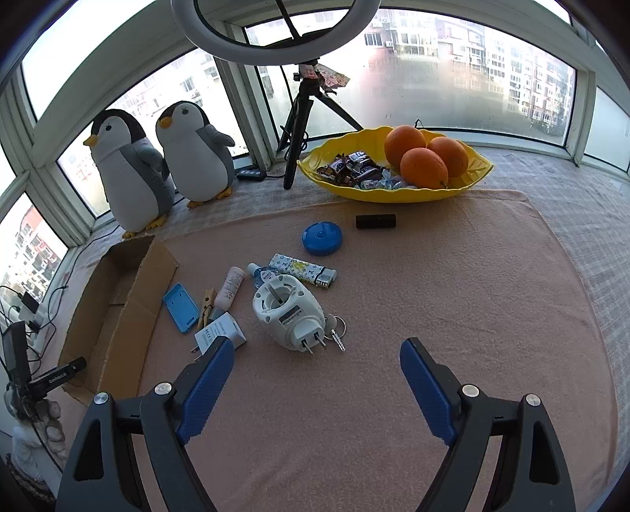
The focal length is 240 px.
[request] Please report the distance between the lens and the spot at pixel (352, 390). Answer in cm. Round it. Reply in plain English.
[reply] The spot at pixel (352, 390) is at a depth of 20 cm.
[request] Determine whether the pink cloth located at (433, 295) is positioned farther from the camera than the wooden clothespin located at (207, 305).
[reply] Nope
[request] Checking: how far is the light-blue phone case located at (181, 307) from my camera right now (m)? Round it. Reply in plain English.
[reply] The range from the camera to the light-blue phone case located at (181, 307) is 0.29 m.
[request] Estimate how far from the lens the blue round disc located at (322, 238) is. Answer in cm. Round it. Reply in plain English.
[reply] The depth of the blue round disc located at (322, 238) is 29 cm.
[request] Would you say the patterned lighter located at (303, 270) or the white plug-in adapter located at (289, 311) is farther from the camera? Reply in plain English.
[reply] Between the patterned lighter located at (303, 270) and the white plug-in adapter located at (289, 311), the greater distance from the camera belongs to the patterned lighter.
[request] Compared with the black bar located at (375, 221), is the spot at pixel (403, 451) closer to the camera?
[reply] Yep
